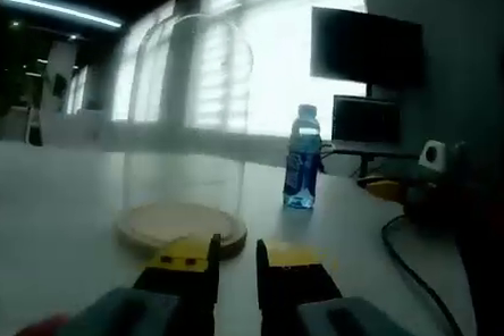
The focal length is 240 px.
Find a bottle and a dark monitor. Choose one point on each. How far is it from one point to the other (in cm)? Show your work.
Bottle: at (304, 143), depth ≈ 46.9 cm
Dark monitor: at (360, 47), depth ≈ 105.4 cm
Gap across the image ≈ 64.5 cm
Depth gap = 105.4 − 46.9 = 58.5 cm
Straight-line distance = √(gap across the image² + depth gap²) = √(64.5² + 58.5²) = 87.1 cm
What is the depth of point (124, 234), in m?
0.235
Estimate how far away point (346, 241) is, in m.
0.297
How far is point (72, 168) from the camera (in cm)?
53.2
